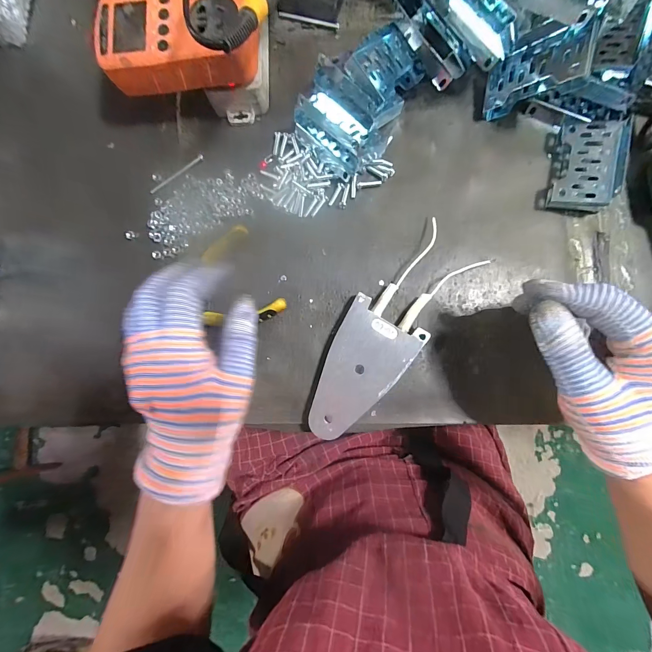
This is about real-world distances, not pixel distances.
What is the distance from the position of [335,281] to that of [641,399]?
0.224 meters

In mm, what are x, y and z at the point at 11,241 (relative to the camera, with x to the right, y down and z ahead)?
(-326, -87, 322)

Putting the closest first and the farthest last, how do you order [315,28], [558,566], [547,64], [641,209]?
[547,64] → [641,209] → [315,28] → [558,566]

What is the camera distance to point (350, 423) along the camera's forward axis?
27.4 centimetres

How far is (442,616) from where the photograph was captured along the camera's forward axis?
0.644 ft

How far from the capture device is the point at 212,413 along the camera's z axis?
195 mm

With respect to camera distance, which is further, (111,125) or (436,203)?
(111,125)

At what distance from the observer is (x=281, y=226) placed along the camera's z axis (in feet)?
0.978

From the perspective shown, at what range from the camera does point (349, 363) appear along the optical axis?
0.276 m

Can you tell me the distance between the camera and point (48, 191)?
1.086ft

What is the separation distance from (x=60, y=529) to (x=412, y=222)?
1.508 m

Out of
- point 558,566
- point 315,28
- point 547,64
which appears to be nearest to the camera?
point 547,64

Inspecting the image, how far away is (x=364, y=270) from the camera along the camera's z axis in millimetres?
296

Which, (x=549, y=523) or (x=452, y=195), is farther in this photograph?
(x=549, y=523)

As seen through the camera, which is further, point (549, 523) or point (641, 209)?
point (549, 523)

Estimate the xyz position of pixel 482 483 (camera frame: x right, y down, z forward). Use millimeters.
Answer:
(188, 190, 375)

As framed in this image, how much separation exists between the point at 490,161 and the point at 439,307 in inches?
5.91

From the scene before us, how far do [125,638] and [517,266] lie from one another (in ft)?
1.406

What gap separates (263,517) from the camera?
382 millimetres

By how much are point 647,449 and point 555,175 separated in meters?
0.240

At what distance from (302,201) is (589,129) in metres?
0.262

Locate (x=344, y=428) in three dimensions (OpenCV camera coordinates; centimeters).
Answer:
(1.6, 9.1, 27.4)

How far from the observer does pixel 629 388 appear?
0.590 feet
